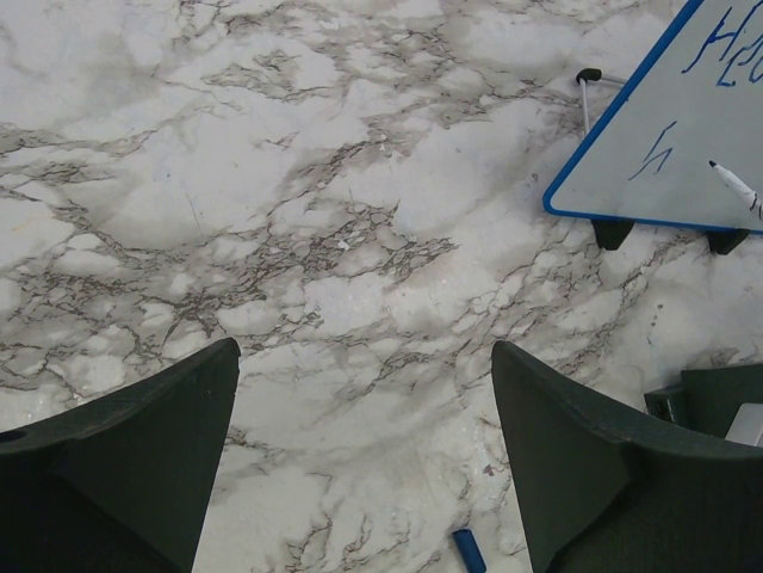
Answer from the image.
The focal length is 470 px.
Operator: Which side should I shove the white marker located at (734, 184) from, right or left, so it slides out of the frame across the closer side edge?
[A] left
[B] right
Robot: [A]
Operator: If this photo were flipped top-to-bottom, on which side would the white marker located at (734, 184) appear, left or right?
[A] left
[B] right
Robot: [B]
